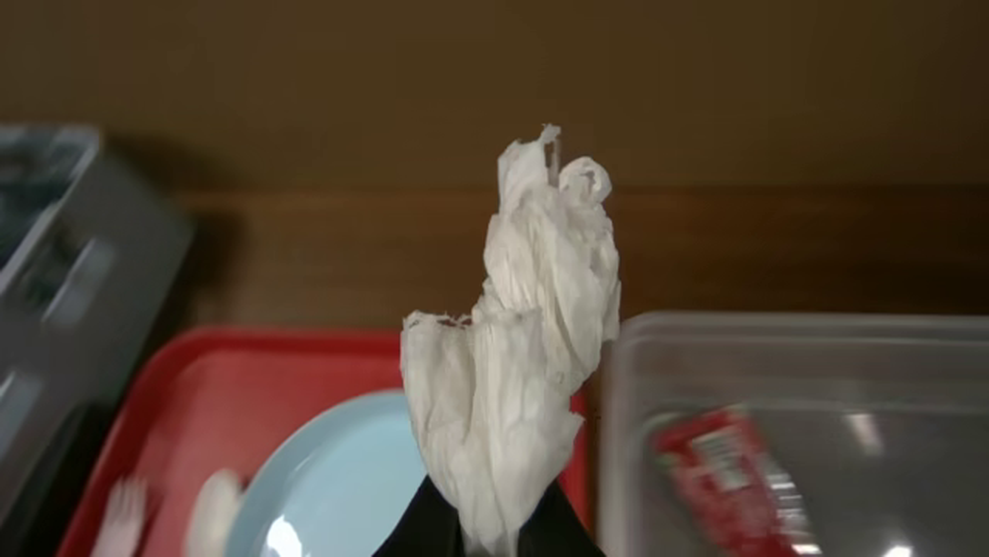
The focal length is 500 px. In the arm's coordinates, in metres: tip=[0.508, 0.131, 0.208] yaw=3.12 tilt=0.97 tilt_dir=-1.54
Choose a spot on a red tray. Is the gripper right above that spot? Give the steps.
Red tray: at (232, 387)
Spot straight below the gripper: (488, 460)
Offset right in the image: about -0.191 m
Offset up in the image: about 0.090 m
Image right, in the arm's axes = (cos(yaw), sin(yaw)) = (cos(3.12), sin(3.12)) = (-1.000, 0.022)
Image up, in the arm's axes = (-sin(yaw), cos(yaw)) = (-0.022, -1.000)
Move = offset right * image right + offset up * image up = -0.191 * (-1.000, 0.022) + 0.090 * (-0.022, -1.000) = (0.189, -0.094) m
Target = tip + move = (0.508, 0.131) + (0.189, -0.094) = (0.697, 0.037) m
Length of the move = sqrt(0.189^2 + (-0.094)^2) = 0.211 m
Lined up (within 0.02 m)? 0.211 >= 0.02, so no
